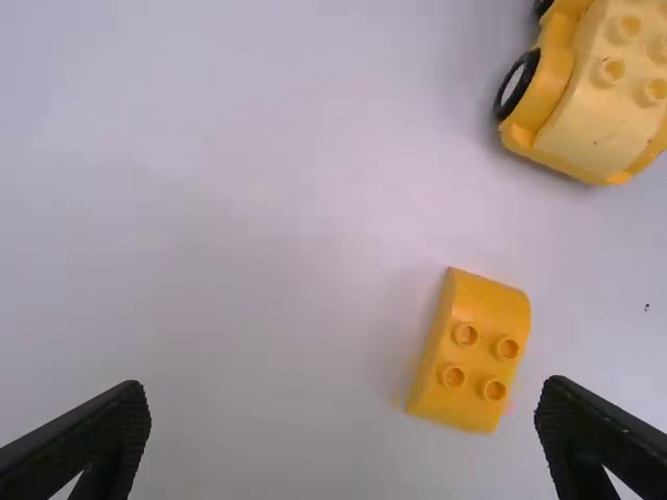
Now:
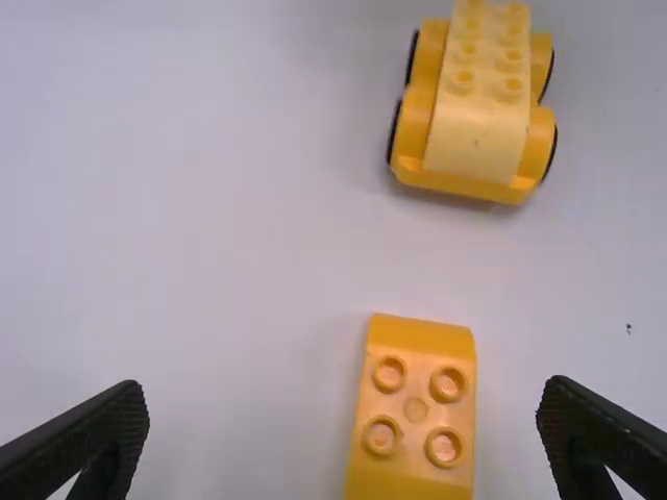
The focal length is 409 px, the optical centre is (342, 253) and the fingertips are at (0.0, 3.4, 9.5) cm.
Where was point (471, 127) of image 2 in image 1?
[597, 126]
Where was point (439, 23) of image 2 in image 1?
out of view
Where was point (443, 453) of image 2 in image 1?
[491, 394]
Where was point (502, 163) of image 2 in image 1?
[610, 162]
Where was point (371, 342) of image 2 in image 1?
[454, 306]
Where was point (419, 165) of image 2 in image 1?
[531, 140]
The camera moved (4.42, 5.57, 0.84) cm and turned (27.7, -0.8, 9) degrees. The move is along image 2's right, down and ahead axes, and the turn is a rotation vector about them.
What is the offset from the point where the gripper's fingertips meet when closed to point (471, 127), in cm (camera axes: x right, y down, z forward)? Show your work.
Match in image 1: (597, 126)
Lens distortion: small
Without the rotation = (597, 126) rotated by (-27.7, 0.8, -9) degrees = (585, 290)
Disparity in y = 290 − 127 = 163 px
Pixels from centre = 290 − 253 = 37 px
Depth = (focal length × move down − pixels from centre × move ahead) / disparity = (409 × 5.57 − 37 × 0.84) / 163 = (2278.13 − 31.08) / 163 = 2247.05 / 163 = 13.8 cm
Right of the camera = (x − centre x) × depth / focal length = (471 − 342) × 13.8 / 409 = 4.4 cm
Down from the camera = (y − centre y) × depth / focal length = (127 − 253) × 13.8 / 409 = -4.3 cm
From the fingertips = (right, down, depth) − fingertips = (4.4, -4.3, 13.8) − (0.0, 3.4, 9.5) = (4.4, -7.7, 4.3) cm
Between the fingers? no
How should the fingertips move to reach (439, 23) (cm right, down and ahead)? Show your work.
Match in image 1: out of view, so can't triangulate
Depth ≈ 17.2 cm
Right of the camera = (x − centre x) × depth / focal length = (439 − 342) × 17.2 / 409 = 4.1 cm
Down from the camera = (y − centre y) × depth / focal length = (23 − 253) × 17.2 / 409 = -9.7 cm
From the fingertips = (right, down, depth) − fingertips = (4.1, -9.7, 17.2) − (0.0, 3.4, 9.5) = (4.1, -13.1, 7.7) cm
Between the fingers? no
